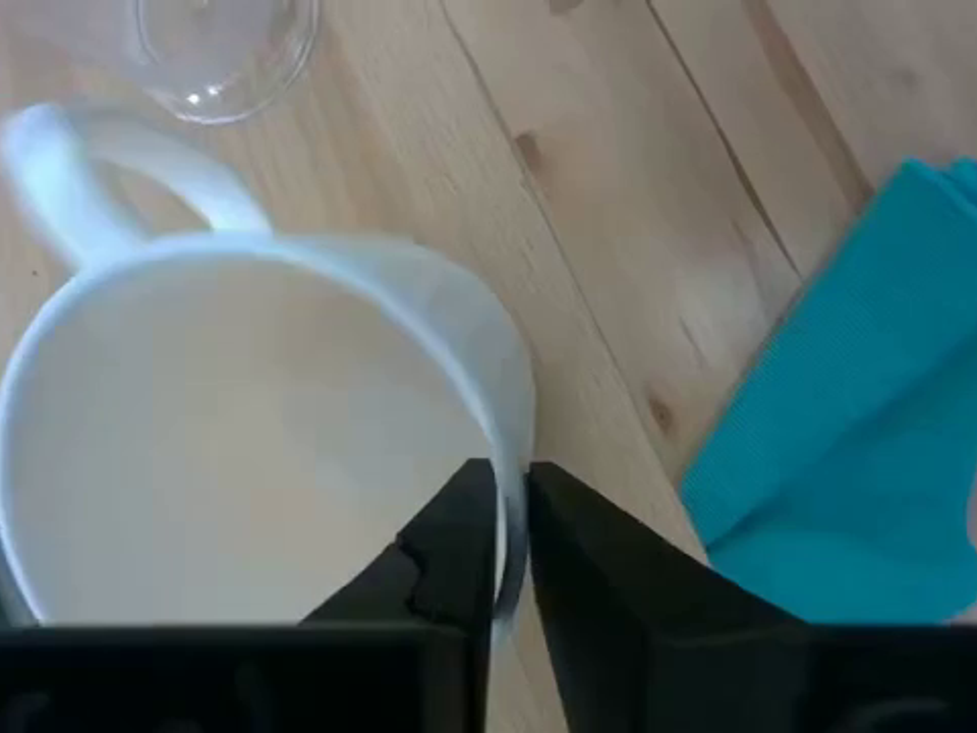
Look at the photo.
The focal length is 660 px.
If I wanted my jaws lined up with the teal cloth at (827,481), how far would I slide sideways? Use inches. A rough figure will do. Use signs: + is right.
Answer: 6
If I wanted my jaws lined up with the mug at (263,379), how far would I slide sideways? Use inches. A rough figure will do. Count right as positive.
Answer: -2
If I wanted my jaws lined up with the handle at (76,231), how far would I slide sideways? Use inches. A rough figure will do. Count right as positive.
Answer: -3
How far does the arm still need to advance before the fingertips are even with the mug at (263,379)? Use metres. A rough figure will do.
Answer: 0.03
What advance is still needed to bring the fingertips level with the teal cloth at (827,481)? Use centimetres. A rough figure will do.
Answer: 16
